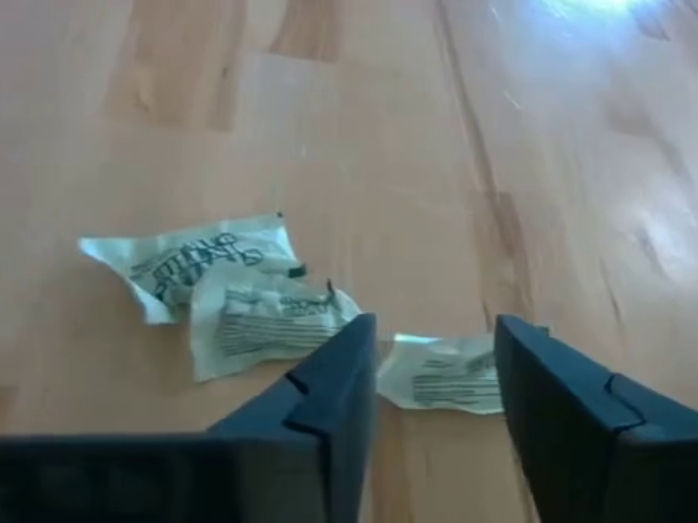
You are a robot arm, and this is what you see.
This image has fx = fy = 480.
Along where the gripper points, the separation between its tips and the packet located at [263, 319] is twenty millimetres.
From the hand's current position, the packet located at [263, 319] is to the left.
